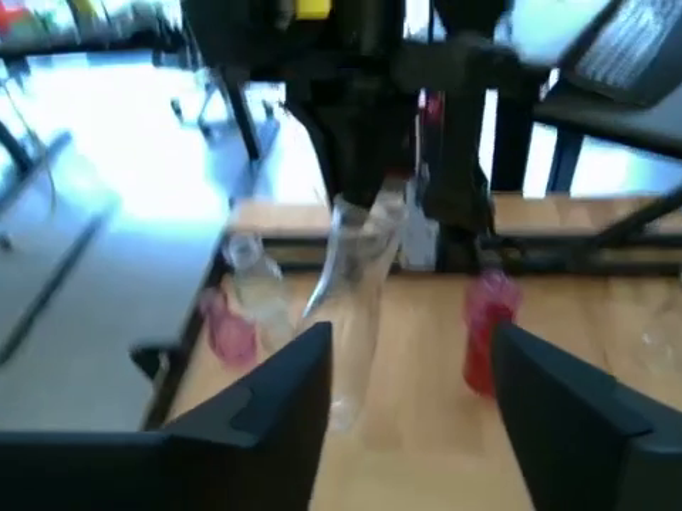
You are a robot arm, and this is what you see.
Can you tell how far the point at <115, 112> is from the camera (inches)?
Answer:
112.1
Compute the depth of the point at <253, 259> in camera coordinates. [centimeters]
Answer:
60.4
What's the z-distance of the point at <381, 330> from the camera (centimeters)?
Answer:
61.8
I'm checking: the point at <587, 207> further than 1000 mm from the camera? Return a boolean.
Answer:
false
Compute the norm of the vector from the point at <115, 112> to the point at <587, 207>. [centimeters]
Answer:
287.3
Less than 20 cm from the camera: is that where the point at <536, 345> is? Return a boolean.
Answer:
true
